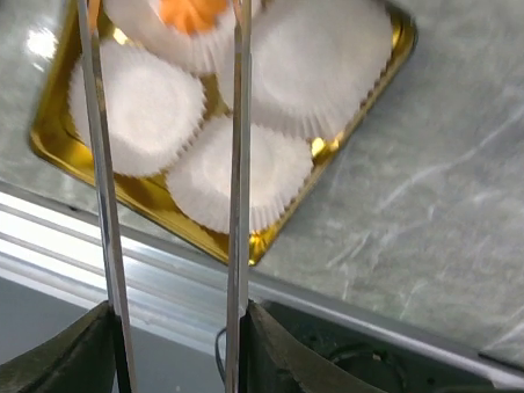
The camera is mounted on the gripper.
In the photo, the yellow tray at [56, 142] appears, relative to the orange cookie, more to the left.
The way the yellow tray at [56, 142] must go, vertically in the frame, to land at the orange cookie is up.
